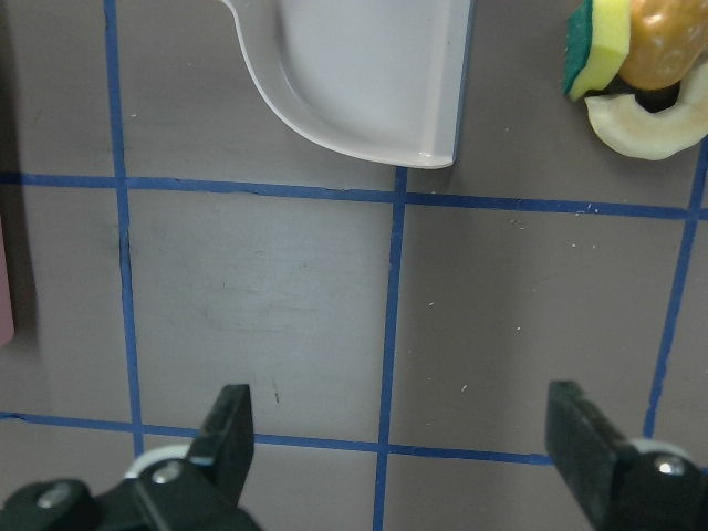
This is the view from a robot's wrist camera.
Is the sponge located at column 601, row 24 on the left or right of the gripper as seen in the photo? Reply in plain English.
Right, as far as I can tell.
In the end effector frame, what up/down move lines me up with the sponge located at column 601, row 24? No need to be exact. Reply in plain English.
6 inches up in the tool frame.
How far from the camera would you say the sponge located at column 601, row 24 is? No need to be exact. Reply in plain English.
About 14 inches.
